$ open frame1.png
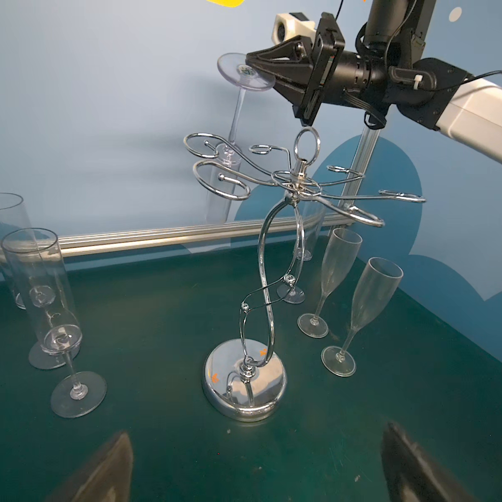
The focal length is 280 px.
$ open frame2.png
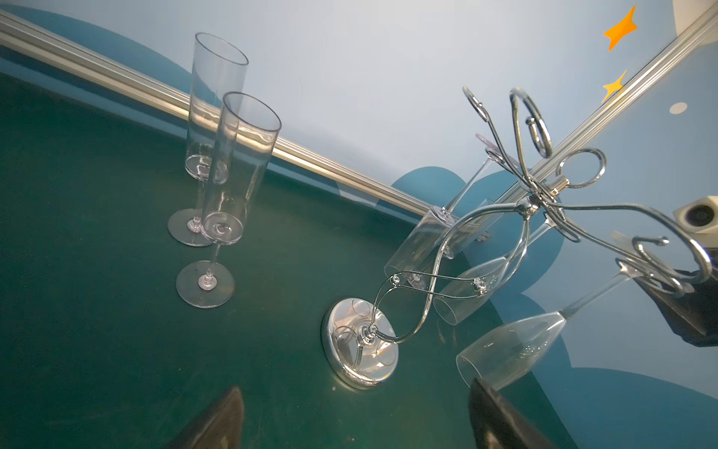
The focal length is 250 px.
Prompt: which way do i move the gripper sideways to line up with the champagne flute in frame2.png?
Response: left

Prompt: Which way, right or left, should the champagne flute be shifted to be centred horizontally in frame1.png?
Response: left

